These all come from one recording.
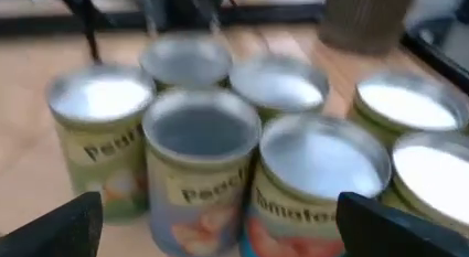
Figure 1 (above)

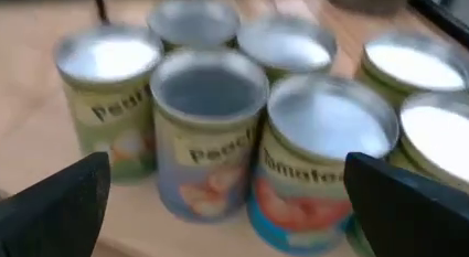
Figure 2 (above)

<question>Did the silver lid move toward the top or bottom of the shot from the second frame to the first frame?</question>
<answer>Bottom</answer>
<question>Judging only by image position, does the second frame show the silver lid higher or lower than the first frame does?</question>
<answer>Higher</answer>
